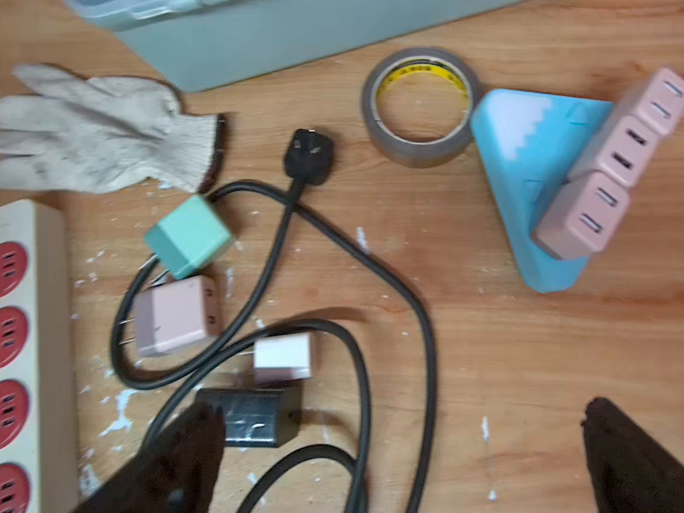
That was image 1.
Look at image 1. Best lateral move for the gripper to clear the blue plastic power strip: left.
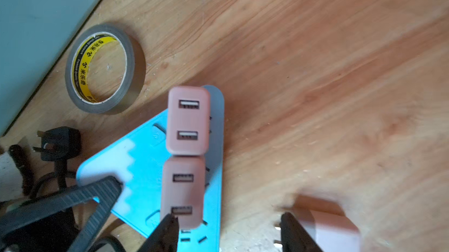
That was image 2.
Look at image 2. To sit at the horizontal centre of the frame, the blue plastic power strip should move right.
